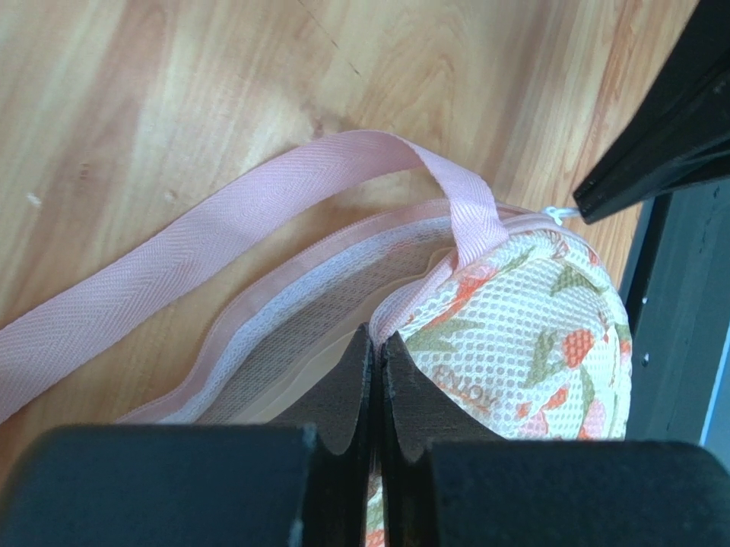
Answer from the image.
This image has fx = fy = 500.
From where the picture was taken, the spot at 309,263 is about 160 millimetres away.
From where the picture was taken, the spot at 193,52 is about 149 millimetres away.
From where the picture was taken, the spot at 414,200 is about 196 millimetres away.
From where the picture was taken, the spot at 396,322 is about 135 millimetres away.
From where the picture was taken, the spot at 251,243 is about 162 millimetres away.
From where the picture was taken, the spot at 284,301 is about 156 millimetres away.
